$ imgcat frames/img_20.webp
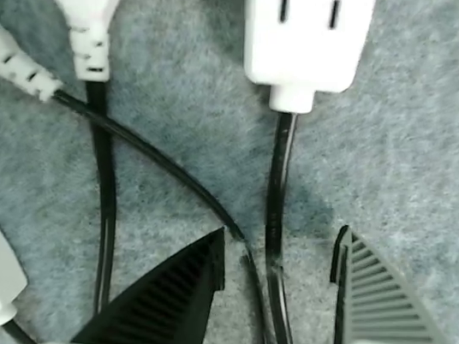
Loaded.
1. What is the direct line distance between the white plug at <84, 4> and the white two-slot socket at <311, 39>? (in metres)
0.062 meters
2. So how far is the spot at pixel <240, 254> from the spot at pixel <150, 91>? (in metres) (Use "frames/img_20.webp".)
0.062 meters
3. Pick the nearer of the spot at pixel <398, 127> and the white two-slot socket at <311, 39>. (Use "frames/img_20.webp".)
the white two-slot socket at <311, 39>
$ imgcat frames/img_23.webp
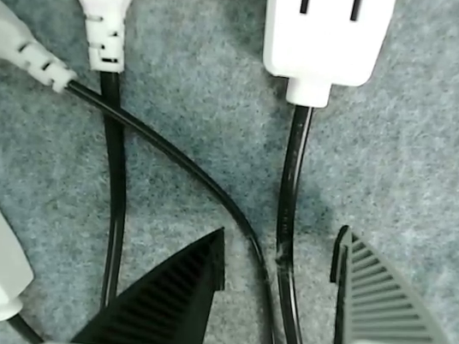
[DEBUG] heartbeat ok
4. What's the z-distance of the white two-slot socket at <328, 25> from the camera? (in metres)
0.095 meters
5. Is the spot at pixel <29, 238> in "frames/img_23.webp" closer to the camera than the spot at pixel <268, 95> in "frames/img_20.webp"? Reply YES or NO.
NO
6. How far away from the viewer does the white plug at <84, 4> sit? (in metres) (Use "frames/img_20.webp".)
0.107 meters
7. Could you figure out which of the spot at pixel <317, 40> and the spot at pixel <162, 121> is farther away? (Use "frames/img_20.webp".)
the spot at pixel <162, 121>
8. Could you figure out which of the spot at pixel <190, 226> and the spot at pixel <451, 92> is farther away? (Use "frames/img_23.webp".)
the spot at pixel <190, 226>
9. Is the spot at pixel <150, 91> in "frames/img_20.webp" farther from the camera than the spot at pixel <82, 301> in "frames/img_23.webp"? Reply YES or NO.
NO
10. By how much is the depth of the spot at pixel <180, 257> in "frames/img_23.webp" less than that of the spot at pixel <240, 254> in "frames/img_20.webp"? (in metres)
0.026 meters
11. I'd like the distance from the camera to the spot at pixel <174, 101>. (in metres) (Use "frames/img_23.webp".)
0.123 meters
